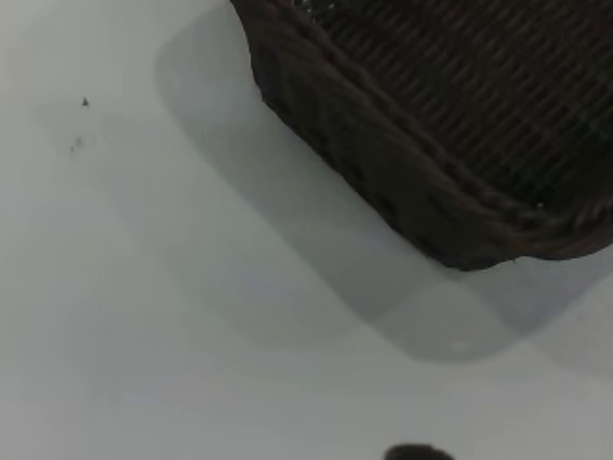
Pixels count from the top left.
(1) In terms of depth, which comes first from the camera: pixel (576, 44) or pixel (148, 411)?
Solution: pixel (148, 411)
